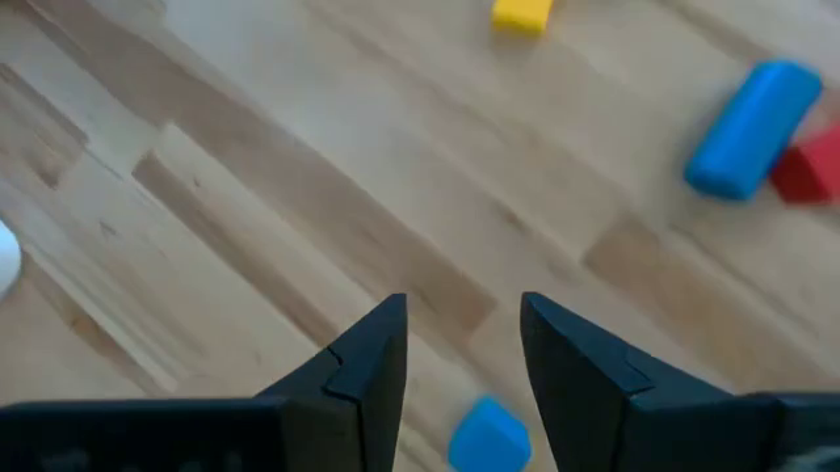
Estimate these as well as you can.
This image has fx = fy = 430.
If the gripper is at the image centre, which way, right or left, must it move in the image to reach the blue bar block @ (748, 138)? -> Right.
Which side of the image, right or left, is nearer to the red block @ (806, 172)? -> Right.
